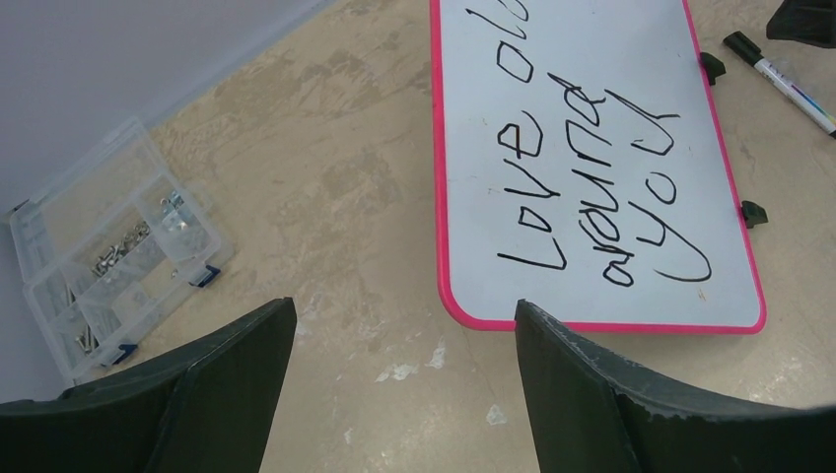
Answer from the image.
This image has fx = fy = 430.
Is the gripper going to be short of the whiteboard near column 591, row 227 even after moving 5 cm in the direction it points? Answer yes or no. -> yes
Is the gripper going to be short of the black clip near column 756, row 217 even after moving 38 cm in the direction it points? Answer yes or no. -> no
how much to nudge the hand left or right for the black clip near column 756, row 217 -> 11.2 in to the right
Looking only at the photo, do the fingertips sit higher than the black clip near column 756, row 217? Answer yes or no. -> no
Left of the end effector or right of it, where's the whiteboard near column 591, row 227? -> right
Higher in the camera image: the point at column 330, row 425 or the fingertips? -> the fingertips
